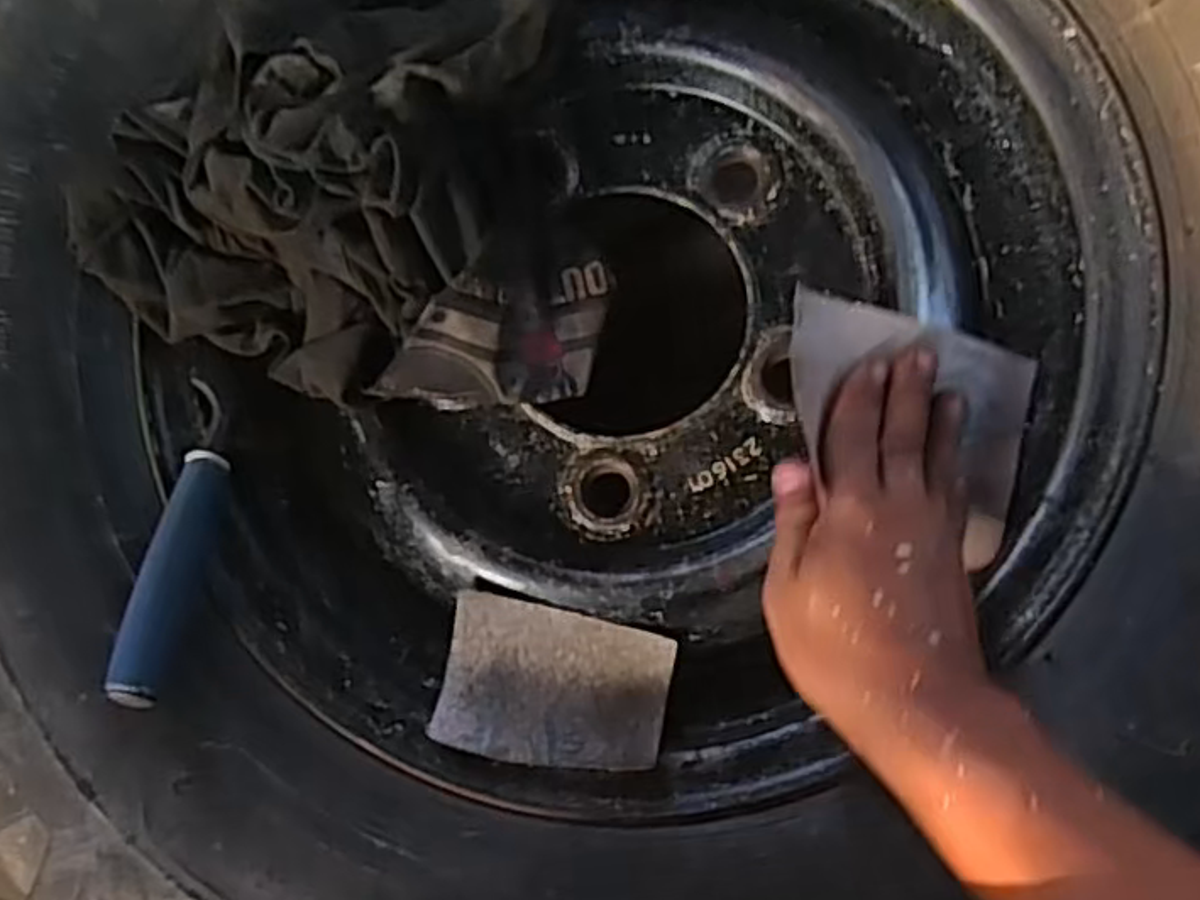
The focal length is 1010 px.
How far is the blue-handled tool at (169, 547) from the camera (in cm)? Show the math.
Edges: (222, 405), (132, 708)
True size parallel to the image plane ≈ 13.5 cm
Size in pixels = sqrt((222 - 132)^2 + (708 - 405)^2) = 316 px
Depth = focal length * true size / size in pixels = 1010 * 13.5 / 316 = 43.1 cm
